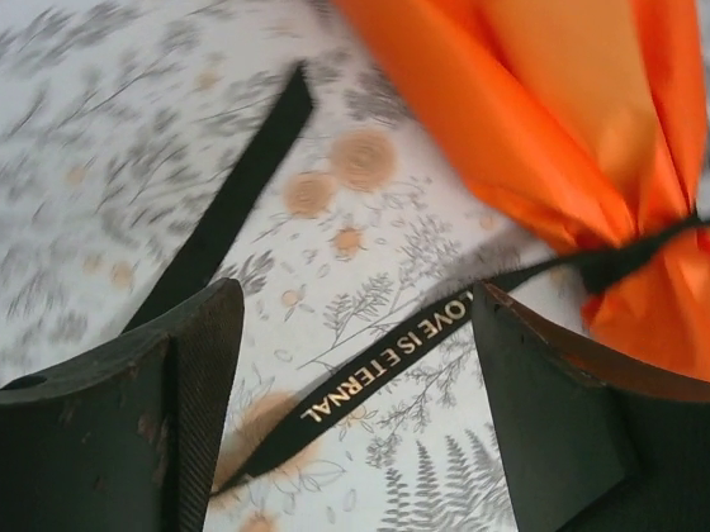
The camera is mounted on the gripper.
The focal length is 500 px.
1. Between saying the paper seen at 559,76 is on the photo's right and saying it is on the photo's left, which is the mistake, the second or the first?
the second
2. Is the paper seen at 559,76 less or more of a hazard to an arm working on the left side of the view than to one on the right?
less
